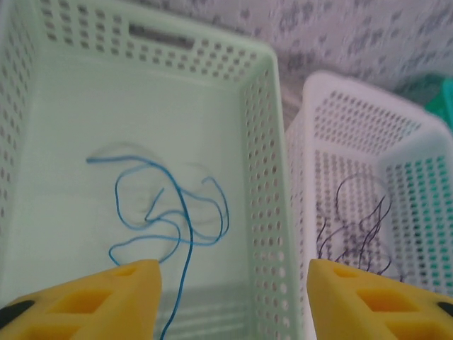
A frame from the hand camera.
**For the white basket at (352, 129) to come early in a sideways sweep across the picture, which side should the sweep start on, right or left?**
right

**Would the test x < width / 2 evaluate to true for the light green basket at (100, 74)?**
yes

